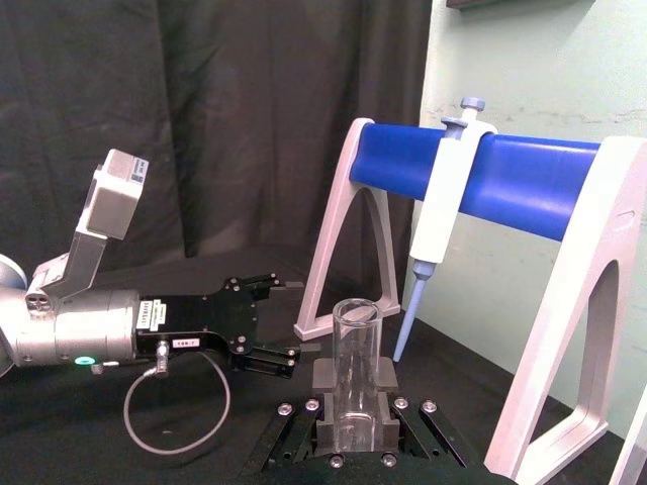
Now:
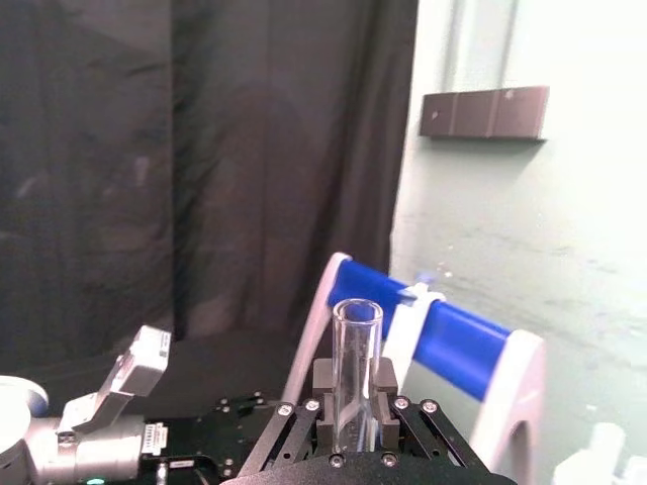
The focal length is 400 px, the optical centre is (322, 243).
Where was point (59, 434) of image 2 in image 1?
[27, 299]
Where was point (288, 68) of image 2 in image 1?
out of view
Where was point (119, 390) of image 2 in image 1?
[86, 229]
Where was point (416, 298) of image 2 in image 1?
[464, 126]
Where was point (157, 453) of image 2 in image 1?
[154, 328]
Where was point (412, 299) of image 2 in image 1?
[461, 127]
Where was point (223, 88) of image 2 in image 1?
out of view
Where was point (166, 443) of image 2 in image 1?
[165, 319]
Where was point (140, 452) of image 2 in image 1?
[133, 327]
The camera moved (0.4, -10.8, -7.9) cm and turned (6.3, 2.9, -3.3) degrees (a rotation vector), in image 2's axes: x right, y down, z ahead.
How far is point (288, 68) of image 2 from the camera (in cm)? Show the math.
Match in image 1: out of view, so can't triangulate
Depth: about 78.0 cm
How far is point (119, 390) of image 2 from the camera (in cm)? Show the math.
Match in image 1: (86, 229)
Lens distortion: small
With the camera's turn undone = (86, 229) rotated by (-6.3, -2.9, 3.3) degrees = (58, 259)
Shift in y = 259 - 390 = -131 px
Pixels from centre = 259 - 243 = 16 px
Depth = (focal length * move down - pixels from centre * move ahead) / shift = (400 * (-10.8) - 16 * (-7.9)) / (-131) = (-4320 - (-126.4)) / (-131) = -4193.6 / (-131) = 32.0 cm
